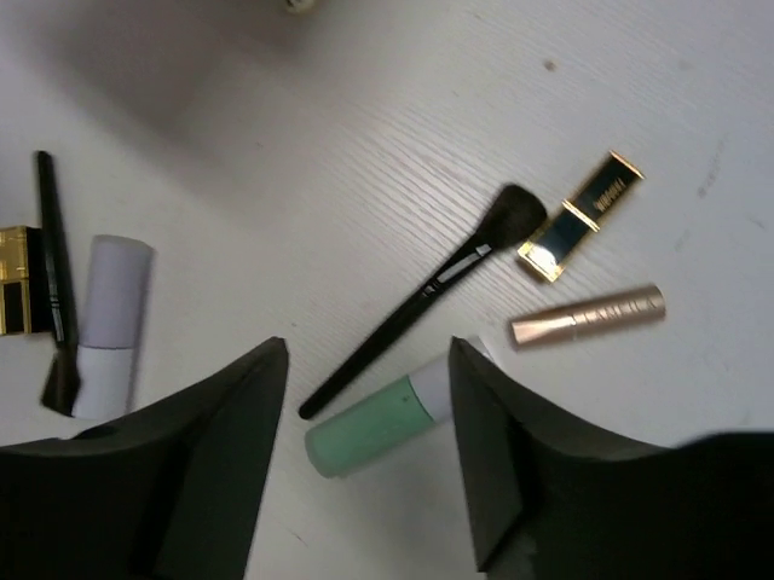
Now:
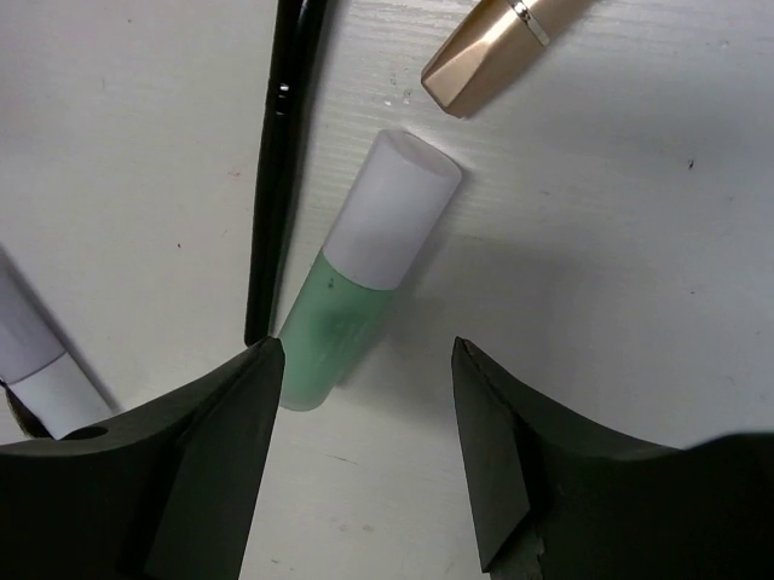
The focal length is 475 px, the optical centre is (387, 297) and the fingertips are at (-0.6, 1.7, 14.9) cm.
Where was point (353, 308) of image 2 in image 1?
[409, 421]
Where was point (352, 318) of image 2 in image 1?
[404, 426]
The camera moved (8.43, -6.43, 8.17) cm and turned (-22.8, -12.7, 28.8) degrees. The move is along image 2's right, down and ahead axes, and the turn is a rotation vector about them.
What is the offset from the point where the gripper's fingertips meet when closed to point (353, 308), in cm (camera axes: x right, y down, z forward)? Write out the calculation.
Same point in image 1: (409, 421)
Lens distortion: small
Corrected for the turn = (409, 421) rotated by (22.8, 12.7, -28.8) degrees = (525, 183)
Shift in x = 525 - 353 = 172 px
Pixels from centre = 525 - 387 = 138 px
Depth = (focal length * move right - pixels from centre * move ahead) / shift = (475 * 8.43 - 138 * 8.17) / 172 = (4004.25 - 1127.46) / 172 = 2876.79 / 172 = 16.7 cm
Right of the camera = (x - centre x) * depth / focal length = (353 - 387) * 16.7 / 475 = -1.2 cm
Down from the camera = (y - centre y) * depth / focal length = (308 - 297) * 16.7 / 475 = 0.4 cm
From the fingertips = (right, down, depth) - fingertips = (-1.2, 0.4, 16.7) - (-0.6, 1.7, 14.9) = (-0.6, -1.3, 1.8) cm
Between the fingers? no
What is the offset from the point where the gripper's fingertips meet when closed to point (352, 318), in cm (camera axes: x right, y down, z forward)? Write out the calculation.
Same point in image 1: (404, 426)
Lens distortion: small
Corrected for the turn = (404, 426) rotated by (22.8, 12.7, -28.8) degrees = (522, 190)
Shift in x = 522 - 352 = 170 px
Pixels from centre = 522 - 387 = 135 px
Depth = (focal length * move right - pixels from centre * move ahead) / shift = (475 * 8.43 - 135 * 8.17) / 170 = (4004.25 - 1102.95) / 170 = 2901.3 / 170 = 17.1 cm
Right of the camera = (x - centre x) * depth / focal length = (352 - 387) * 17.1 / 475 = -1.3 cm
Down from the camera = (y - centre y) * depth / focal length = (318 - 297) * 17.1 / 475 = 0.8 cm
From the fingertips = (right, down, depth) - fingertips = (-1.3, 0.8, 17.1) - (-0.6, 1.7, 14.9) = (-0.7, -0.9, 2.2) cm
Between the fingers? no
